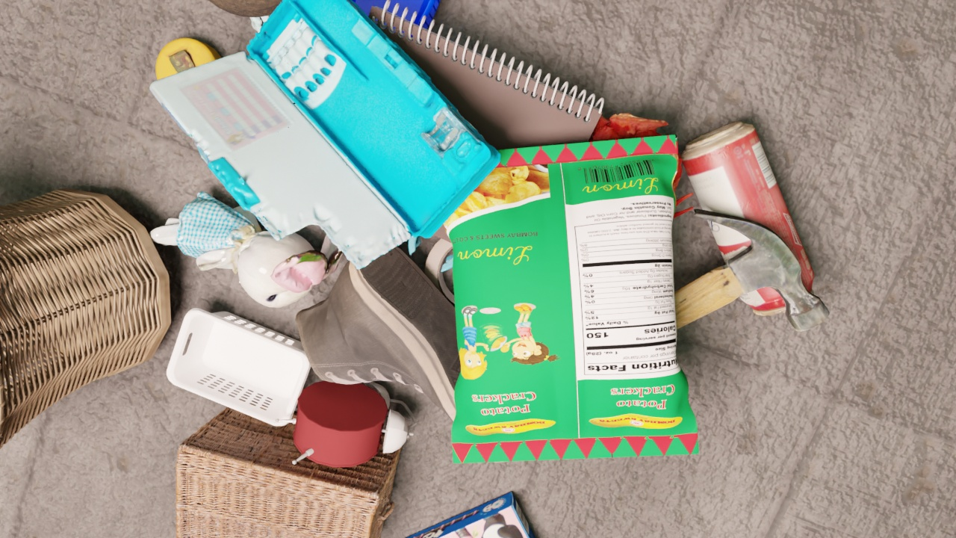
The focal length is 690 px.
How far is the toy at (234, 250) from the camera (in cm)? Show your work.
Edges: (165, 223), (322, 282)
Physical span across the view ≈ 15.8 cm
Span in pixels = √((322 − 165)² + (282 − 223)²) = 168 px
Depth = focal length × physical span ÷ span in pixels = 690 × 15.8 ÷ 168 = 64.9 cm
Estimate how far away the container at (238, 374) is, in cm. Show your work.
Edges: (176, 339), (303, 389)
Physical span across the view ≈ 13.5 cm
Span in pixels = √((303 − 176)² + (389 − 339)²) = 136 px
Depth = focal length × physical span ÷ span in pixels = 690 × 13.5 ÷ 136 = 68.5 cm
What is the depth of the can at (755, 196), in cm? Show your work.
Edges: (709, 131), (782, 311)
Physical span across the view ≈ 17.5 cm
Span in pixels = √((782 − 709)² + (311 − 131)²) = 194 px
Depth = focal length × physical span ÷ span in pixels = 690 × 17.5 ÷ 194 = 62.2 cm
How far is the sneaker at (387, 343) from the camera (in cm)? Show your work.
Edges: (345, 262), (453, 416)
Physical span across the view ≈ 17.5 cm
Span in pixels = √((453 − 345)² + (416 − 262)²) = 188 px
Depth = focal length × physical span ÷ span in pixels = 690 × 17.5 ÷ 188 = 64.2 cm
